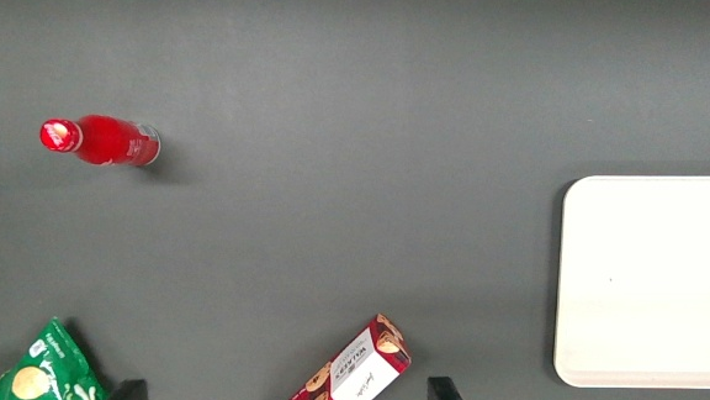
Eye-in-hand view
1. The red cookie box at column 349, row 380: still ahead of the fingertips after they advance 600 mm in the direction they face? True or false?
false
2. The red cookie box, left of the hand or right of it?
right
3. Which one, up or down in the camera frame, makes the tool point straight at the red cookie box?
down
